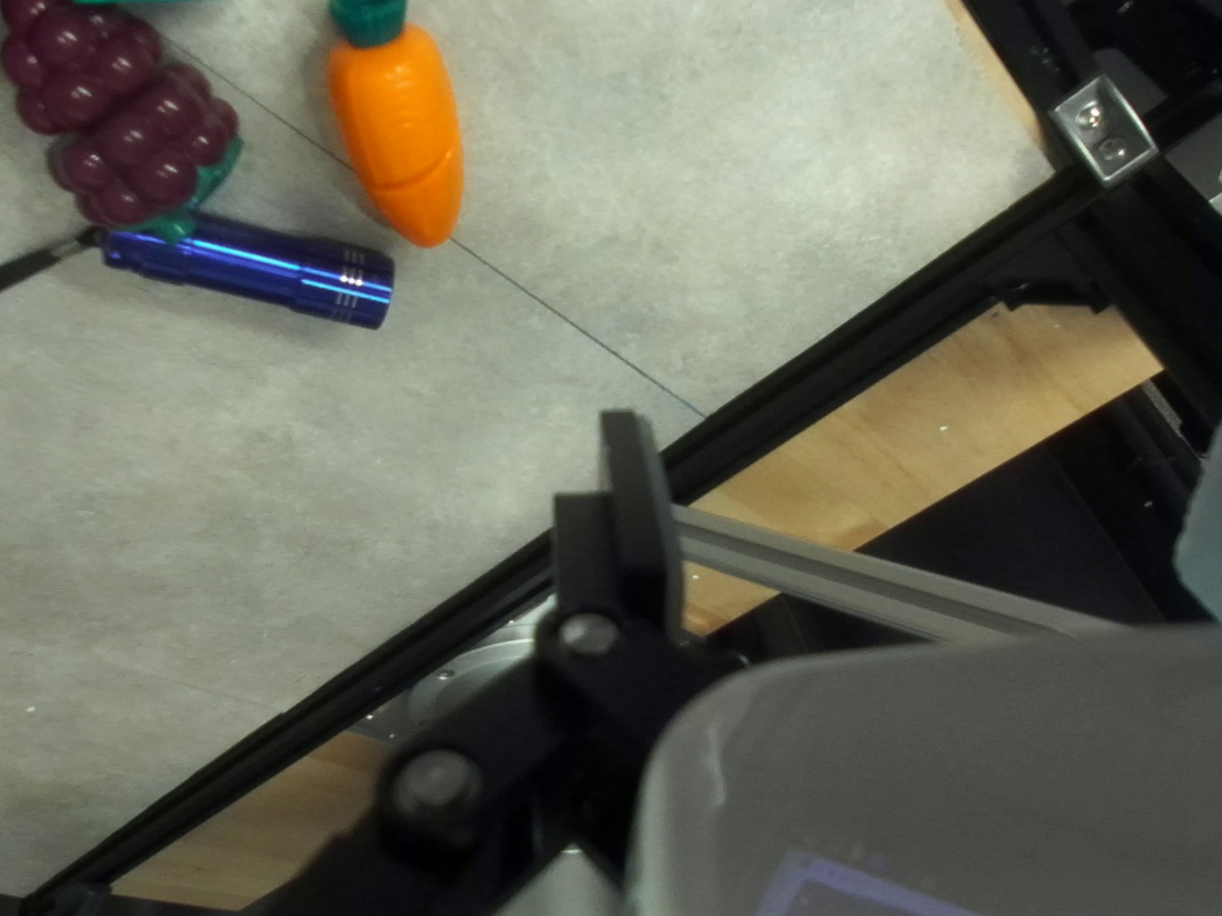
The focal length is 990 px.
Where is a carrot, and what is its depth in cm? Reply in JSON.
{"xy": [393, 101], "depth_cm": 26.7}
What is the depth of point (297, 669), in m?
0.524
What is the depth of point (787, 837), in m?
0.069
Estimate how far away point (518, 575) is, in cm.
47.6
